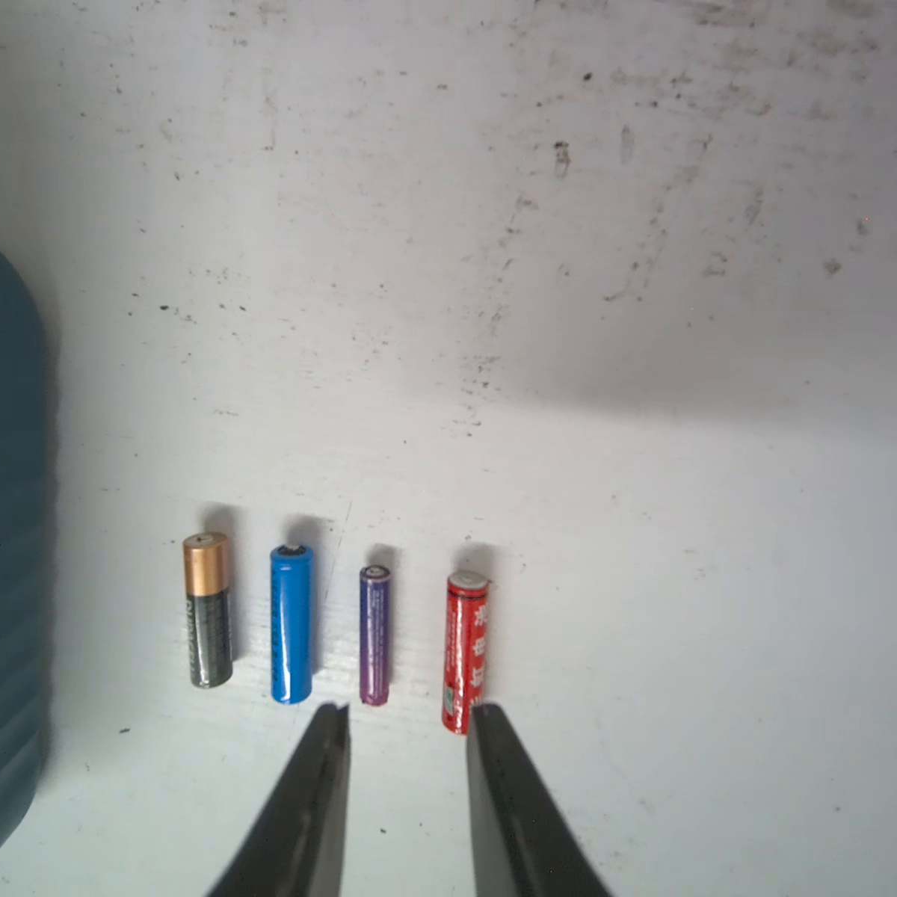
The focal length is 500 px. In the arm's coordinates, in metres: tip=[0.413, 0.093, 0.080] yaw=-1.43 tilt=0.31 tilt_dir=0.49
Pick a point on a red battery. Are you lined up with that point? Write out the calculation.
Red battery: pixel (466, 611)
Where the gripper would land: (421, 572)
Gap right in the picture ~ 0.014 m
Gap up in the picture ~ -0.006 m
Picture right, in the arm's axes = (cos(yaw), sin(yaw)) = (cos(-1.43), sin(-1.43)) = (0.140, -0.990)
Picture up, in the arm's axes = (-sin(yaw), cos(yaw)) = (0.990, 0.140)
Move = gap right * picture right + gap up * picture up = 0.014 * (0.140, -0.990) + (-0.006) * (0.990, 0.140) = (-0.004, -0.015) m
Target = tip + move = (0.413, 0.093) + (-0.004, -0.015) = (0.409, 0.078) m
Distance to move = sqrt((-0.004)**2 + (-0.015)**2) = 0.016 m
Lined up (within 0.02 m)? 0.016 < 0.02, so yes
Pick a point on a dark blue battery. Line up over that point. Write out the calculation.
Dark blue battery: pixel (292, 558)
Where the gripper would land: (421, 572)
Gap right in the picture ~ -0.040 m
Gap up in the picture ~ 0.007 m
Picture right, in the arm's axes = (cos(yaw), sin(yaw)) = (cos(-1.43), sin(-1.43)) = (0.140, -0.990)
Picture up, in the arm's axes = (-sin(yaw), cos(yaw)) = (0.990, 0.140)
Move = gap right * picture right + gap up * picture up = -0.040 * (0.140, -0.990) + 0.007 * (0.990, 0.140) = (0.001, 0.041) m
Target = tip + move = (0.413, 0.093) + (0.001, 0.041) = (0.414, 0.134) m
Distance to move = sqrt(0.001**2 + 0.041**2) = 0.041 m
Already lined up (within 0.02 m)? 0.041 >= 0.02, so no
